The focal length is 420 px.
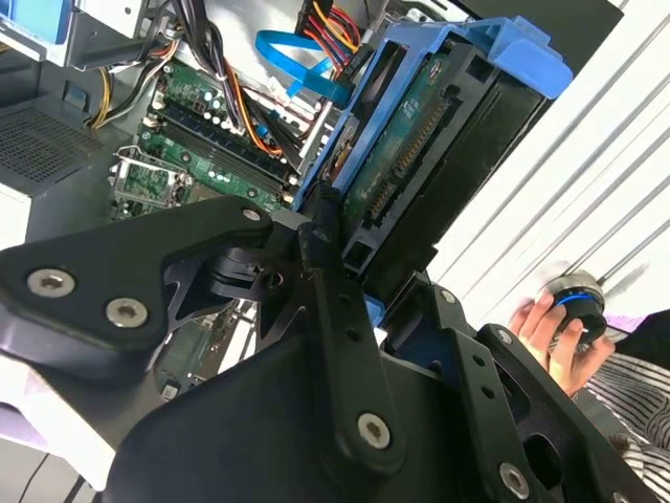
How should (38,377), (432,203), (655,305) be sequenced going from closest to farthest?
(38,377)
(432,203)
(655,305)

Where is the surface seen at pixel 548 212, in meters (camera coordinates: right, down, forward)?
(0.229, -0.038, 0.440)

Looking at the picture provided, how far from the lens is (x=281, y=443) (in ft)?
0.213

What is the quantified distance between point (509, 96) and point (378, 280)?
6.4 cm

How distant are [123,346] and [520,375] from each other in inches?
3.77

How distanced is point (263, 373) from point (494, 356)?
71mm

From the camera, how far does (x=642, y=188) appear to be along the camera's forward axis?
41.6 centimetres

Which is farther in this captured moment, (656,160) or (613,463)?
(656,160)

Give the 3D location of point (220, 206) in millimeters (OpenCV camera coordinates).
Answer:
(-29, -11, 108)

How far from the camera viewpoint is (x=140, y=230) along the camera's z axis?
88 mm

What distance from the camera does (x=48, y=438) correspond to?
0.225ft

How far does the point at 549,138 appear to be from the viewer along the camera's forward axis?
40.0 centimetres

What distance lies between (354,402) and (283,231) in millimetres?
63

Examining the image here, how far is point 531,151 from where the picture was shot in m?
0.408

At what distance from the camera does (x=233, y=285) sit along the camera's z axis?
0.355 ft

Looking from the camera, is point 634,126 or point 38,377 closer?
point 38,377

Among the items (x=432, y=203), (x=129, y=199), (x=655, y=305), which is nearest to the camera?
(x=432, y=203)

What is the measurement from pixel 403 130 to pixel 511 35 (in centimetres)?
3.7

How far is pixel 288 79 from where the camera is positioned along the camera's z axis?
0.392 m

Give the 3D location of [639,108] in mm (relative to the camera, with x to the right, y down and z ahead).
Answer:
(282, -129, 378)

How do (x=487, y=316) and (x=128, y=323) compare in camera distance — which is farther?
(x=487, y=316)

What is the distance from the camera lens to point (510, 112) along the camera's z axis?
0.346 feet

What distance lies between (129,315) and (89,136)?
394mm
